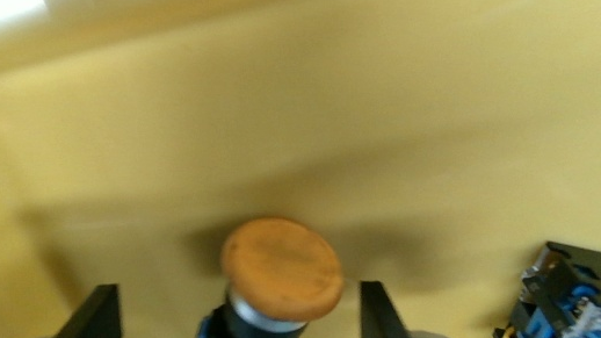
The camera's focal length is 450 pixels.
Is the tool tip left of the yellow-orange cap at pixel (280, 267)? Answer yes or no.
Yes

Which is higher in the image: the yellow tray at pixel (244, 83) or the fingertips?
In the image, the yellow tray at pixel (244, 83) appears higher than the fingertips.

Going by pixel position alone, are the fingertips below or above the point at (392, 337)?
In the shot, the fingertips are above the point at (392, 337).

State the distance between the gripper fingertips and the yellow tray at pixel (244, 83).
Around 79 millimeters to the yellow tray at pixel (244, 83).

